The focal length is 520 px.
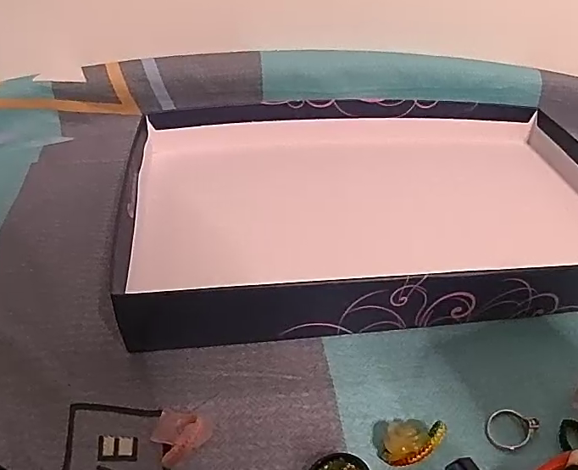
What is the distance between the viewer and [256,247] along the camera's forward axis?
0.260 meters

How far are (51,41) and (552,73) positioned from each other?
1.448ft

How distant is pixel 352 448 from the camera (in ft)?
0.564

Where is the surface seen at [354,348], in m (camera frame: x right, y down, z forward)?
(0.028, 0.046, 0.210)

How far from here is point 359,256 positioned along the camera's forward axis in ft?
0.847

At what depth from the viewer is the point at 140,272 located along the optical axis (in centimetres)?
24.3

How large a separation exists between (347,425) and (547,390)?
90mm

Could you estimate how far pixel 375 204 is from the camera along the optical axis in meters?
0.298

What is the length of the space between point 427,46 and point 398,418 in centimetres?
34.3

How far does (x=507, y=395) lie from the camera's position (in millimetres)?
192

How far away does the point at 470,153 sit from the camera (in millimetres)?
360

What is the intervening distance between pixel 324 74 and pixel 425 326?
255 millimetres

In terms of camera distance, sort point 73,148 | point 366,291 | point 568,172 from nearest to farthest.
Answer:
point 366,291, point 568,172, point 73,148

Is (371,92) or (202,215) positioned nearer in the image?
(202,215)

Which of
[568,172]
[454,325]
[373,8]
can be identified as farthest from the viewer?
[373,8]

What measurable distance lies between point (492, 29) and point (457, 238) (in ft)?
0.831

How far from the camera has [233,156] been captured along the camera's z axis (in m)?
0.339

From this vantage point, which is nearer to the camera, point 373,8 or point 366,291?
point 366,291

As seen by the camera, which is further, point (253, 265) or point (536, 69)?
point (536, 69)

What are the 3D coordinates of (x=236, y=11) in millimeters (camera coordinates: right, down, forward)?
(-38, -181, 392)

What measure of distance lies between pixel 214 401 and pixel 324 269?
3.50 inches

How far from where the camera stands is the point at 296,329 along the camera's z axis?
20.8 centimetres

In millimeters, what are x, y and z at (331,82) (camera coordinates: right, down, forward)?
(36, -125, 413)
